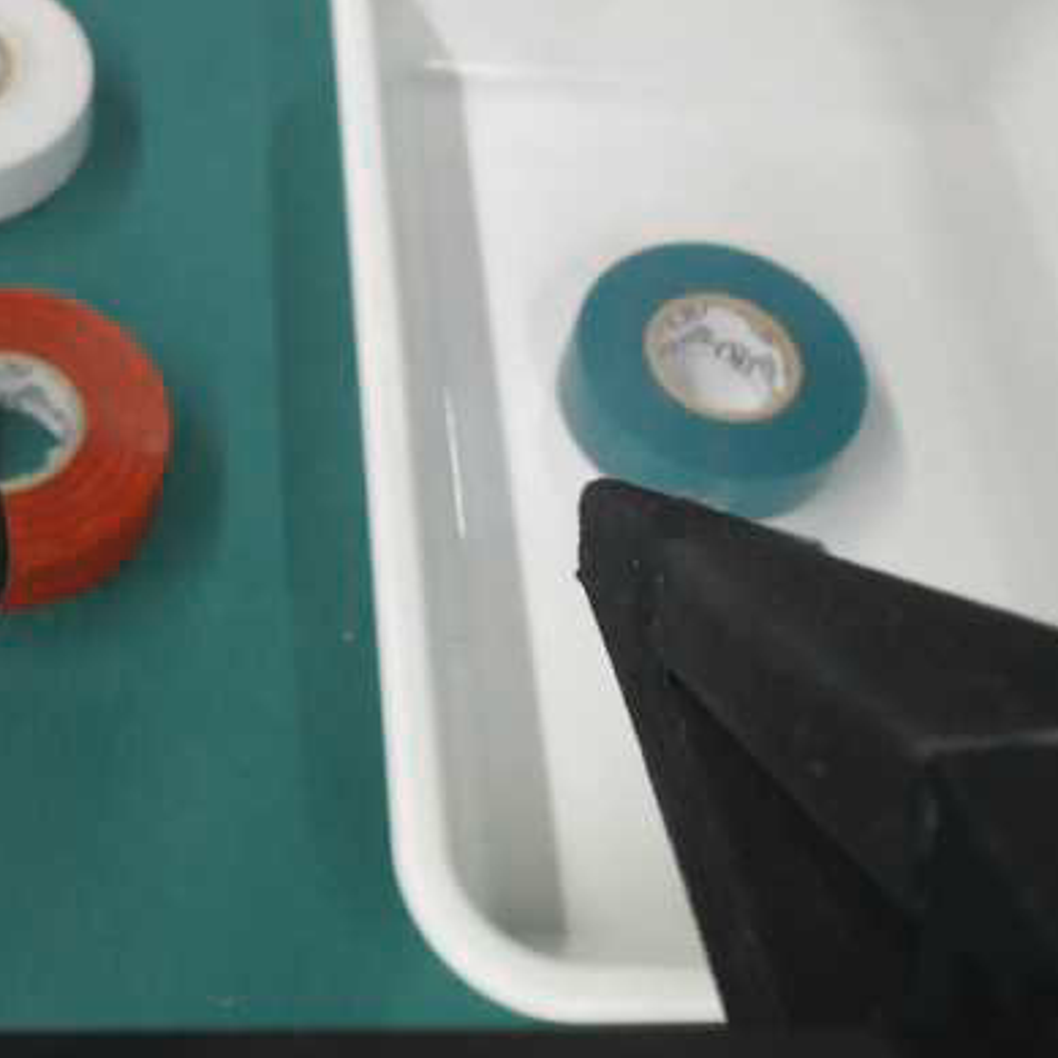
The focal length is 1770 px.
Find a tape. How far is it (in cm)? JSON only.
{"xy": [624, 417], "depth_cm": 39.5}
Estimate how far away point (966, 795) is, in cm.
8.1
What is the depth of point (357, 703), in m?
0.370
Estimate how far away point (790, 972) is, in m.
0.116
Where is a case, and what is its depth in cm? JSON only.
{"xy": [393, 322], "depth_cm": 37.7}
